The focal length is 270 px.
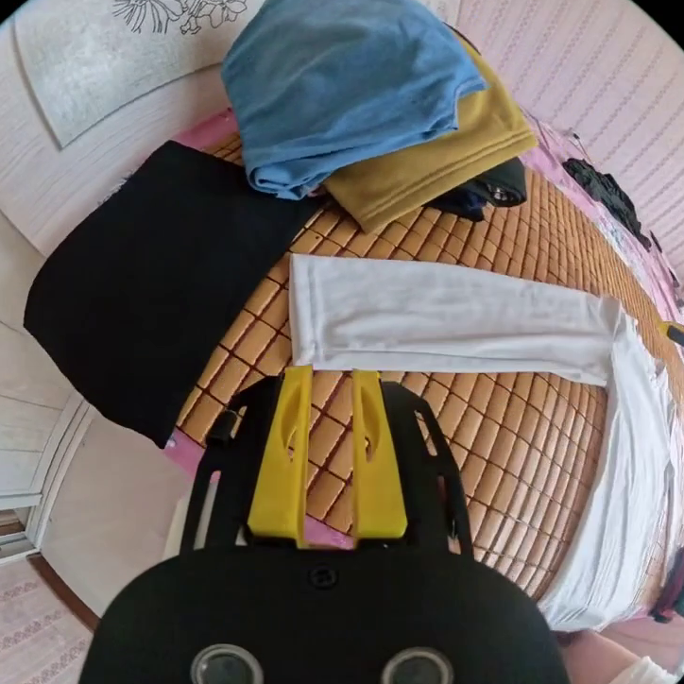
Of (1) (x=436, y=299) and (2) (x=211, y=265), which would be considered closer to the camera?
(2) (x=211, y=265)

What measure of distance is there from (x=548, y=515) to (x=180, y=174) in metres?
0.64

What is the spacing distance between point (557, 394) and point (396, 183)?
1.116ft

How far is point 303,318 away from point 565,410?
1.218 feet

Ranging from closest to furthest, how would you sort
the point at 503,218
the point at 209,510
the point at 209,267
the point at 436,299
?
the point at 209,510 < the point at 209,267 < the point at 436,299 < the point at 503,218

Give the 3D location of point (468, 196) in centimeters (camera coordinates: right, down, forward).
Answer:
(17.5, -20.5, 32.0)

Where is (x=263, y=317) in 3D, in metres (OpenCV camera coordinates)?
(-0.078, -0.025, 0.258)

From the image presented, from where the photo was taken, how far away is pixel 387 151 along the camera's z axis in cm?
23.4

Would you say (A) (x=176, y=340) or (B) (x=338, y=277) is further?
(B) (x=338, y=277)

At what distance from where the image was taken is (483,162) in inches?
9.23

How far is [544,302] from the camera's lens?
0.35m

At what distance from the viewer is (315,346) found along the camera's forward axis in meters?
0.25

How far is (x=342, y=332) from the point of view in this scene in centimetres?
26.5

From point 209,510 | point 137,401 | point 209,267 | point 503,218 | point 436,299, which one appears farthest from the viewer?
point 503,218

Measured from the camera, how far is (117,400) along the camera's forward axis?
0.18 meters

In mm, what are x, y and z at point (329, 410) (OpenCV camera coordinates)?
(-12, 64, 242)

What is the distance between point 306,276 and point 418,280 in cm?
13.0

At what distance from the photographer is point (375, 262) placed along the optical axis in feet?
0.99

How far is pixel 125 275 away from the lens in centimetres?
21.6

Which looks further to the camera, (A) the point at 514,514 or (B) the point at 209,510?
(A) the point at 514,514

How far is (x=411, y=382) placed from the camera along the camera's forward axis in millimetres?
266

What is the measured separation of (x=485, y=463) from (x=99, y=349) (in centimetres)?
41.2

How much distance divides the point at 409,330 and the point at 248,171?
24.1cm
